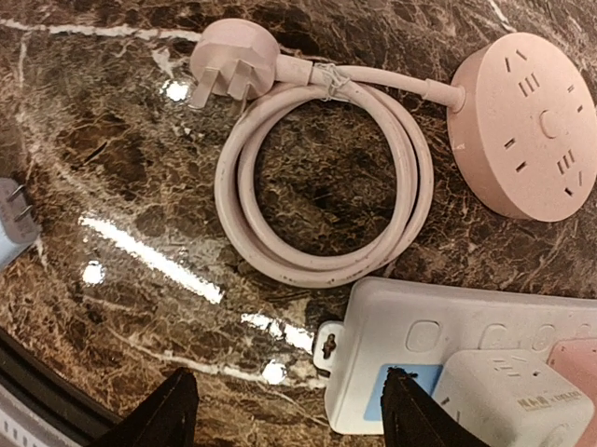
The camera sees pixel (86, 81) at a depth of 0.138 m.
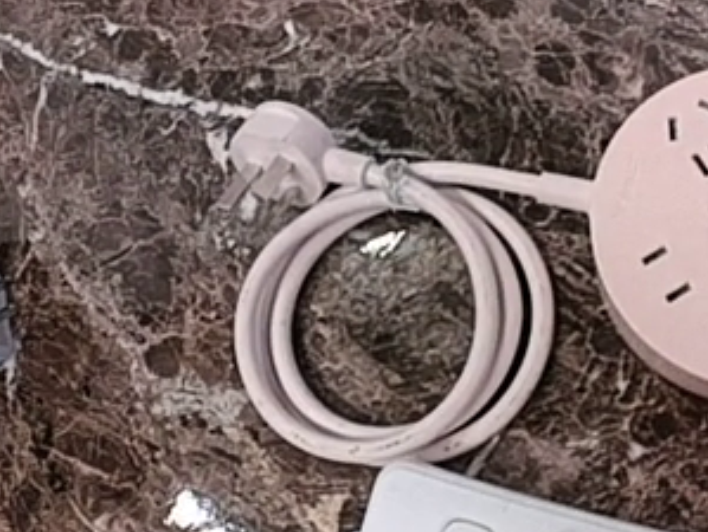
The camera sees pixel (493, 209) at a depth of 0.259 m.
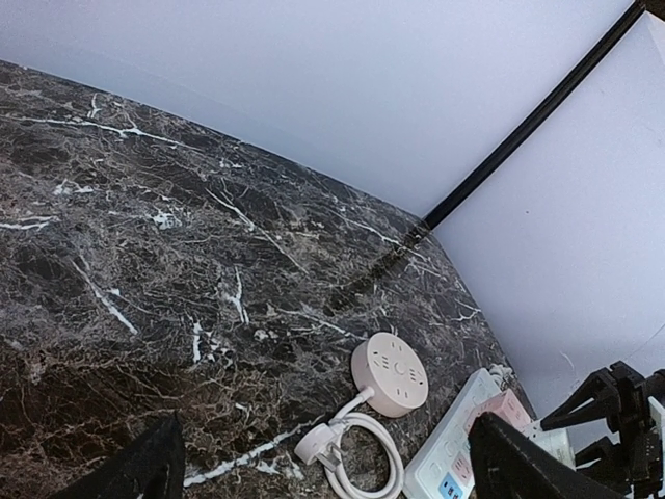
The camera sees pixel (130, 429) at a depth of 0.201 m.
